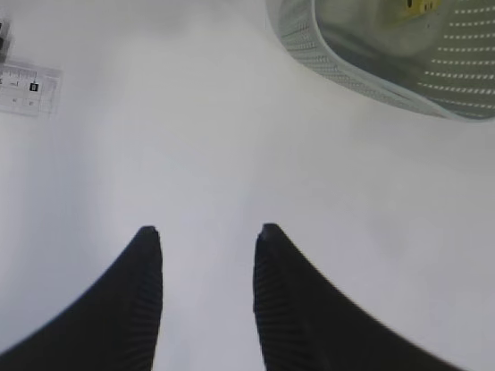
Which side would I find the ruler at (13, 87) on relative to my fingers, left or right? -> left
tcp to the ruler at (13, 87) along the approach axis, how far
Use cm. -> Around 18.0 centimeters to go.
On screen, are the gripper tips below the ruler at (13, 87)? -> Yes.
